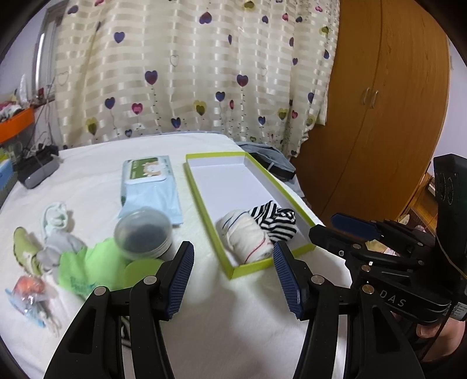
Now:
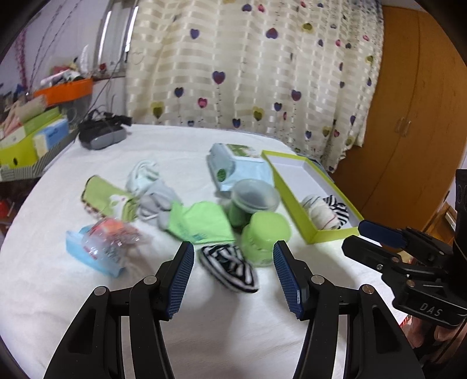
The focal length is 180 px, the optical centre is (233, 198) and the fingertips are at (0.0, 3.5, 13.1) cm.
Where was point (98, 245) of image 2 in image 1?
[21, 303]
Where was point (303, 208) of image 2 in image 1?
[219, 234]
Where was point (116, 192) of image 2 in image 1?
[26, 247]
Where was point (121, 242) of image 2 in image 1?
[32, 300]
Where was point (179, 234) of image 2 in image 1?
[71, 289]
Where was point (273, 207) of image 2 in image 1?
[160, 247]
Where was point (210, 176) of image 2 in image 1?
[119, 203]
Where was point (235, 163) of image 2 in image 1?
[126, 190]
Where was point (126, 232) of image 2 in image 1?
[33, 291]
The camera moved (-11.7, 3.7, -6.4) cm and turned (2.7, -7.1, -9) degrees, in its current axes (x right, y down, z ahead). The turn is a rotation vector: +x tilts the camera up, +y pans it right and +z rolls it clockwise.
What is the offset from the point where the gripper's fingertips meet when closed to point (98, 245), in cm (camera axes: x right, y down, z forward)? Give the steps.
Same point in image 1: (21, 303)
Lens distortion: too large to triangulate
Depth ~ 14.6 cm
Right of the camera ~ -14.1 cm
Down from the camera ~ 5.0 cm
Offset = (right, down, depth) - fingertips = (-14.1, 5.0, 14.6) - (0.0, 3.5, 13.1) = (-14.1, 1.5, 1.5) cm
Is that point where the fingertips would close? no
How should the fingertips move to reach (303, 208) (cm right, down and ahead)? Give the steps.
Same point in image 1: (219, 234)
Lens distortion: small
Without the rotation = (219, 234) rotated by (-2.7, 7.1, 9) degrees = (235, 242)
Shift in x = 235 - 303 = -68 px
Pixels from centre = 235 - 233 = 2 px
Depth = (focal length * move right - pixels from centre * move ahead) / shift = (180 * (-11.7) - 2 * (-6.4)) / (-68) = (-2106 - (-12.8)) / (-68) = -2093.2 / (-68) = 30.8 cm
Right of the camera ~ 12.8 cm
Down from the camera ~ 1.9 cm
Offset = (right, down, depth) - fingertips = (12.8, 1.9, 30.8) - (0.0, 3.5, 13.1) = (12.8, -1.6, 17.7) cm
Is that point where the fingertips would close? no
